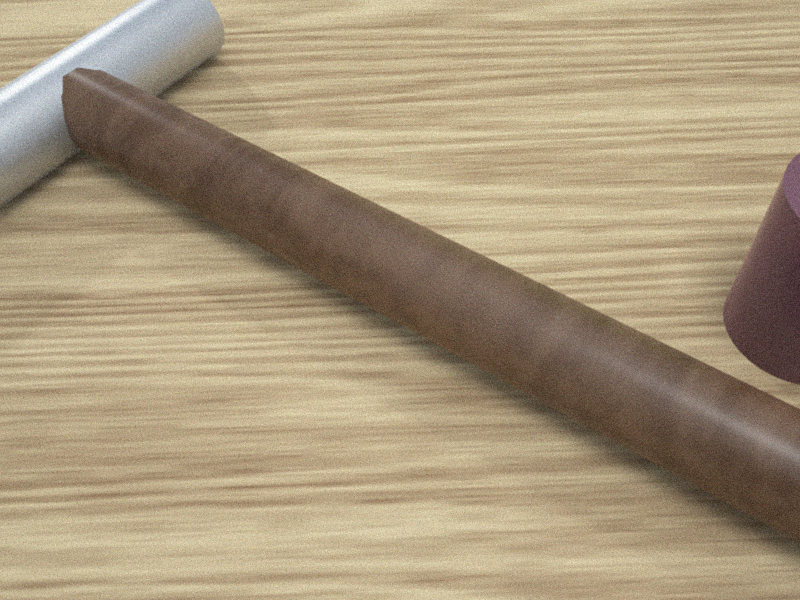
1. What distance separates the point at column 242, row 329 from the camera in centimeters? No need to be exact.
~21 centimetres
2. How far would I have to move to get from the point at column 707, row 305 to the point at column 645, row 462 in a straight line in centimeters? No need to be exact.
~5 centimetres
3. how far behind the point at column 362, row 256, depth-wise, is the point at column 48, row 73 in centimeters? No need to be exact.
~4 centimetres
4. I'd like to know which is nearer the camera: the point at column 645, row 462 or the point at column 274, row 287.
the point at column 645, row 462
